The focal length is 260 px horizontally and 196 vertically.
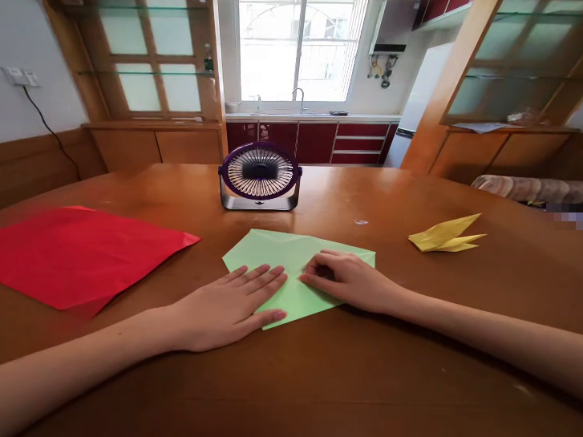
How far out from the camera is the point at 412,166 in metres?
2.005

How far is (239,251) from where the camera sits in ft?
1.268

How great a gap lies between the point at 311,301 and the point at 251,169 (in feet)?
1.123

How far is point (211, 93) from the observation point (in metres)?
1.568

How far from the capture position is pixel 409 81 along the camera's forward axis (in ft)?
10.762

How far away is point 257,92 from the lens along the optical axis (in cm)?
327.6

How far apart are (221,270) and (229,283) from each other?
5.2 centimetres

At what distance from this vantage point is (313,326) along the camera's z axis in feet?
0.884

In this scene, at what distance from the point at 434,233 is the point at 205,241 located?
37.0 cm

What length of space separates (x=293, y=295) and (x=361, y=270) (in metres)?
0.089

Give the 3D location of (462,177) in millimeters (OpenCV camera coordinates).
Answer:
(1180, -376, 1967)

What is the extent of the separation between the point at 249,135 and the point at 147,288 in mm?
7341

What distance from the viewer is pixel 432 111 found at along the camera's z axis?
190.1 cm

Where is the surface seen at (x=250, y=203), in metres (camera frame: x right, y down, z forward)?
(-0.093, -0.042, 0.552)

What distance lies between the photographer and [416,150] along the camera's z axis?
1.986m

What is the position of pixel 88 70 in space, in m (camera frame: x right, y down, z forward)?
(-1.240, -1.204, 1.450)

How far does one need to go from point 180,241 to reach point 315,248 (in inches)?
8.48

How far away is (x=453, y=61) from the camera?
5.562 feet
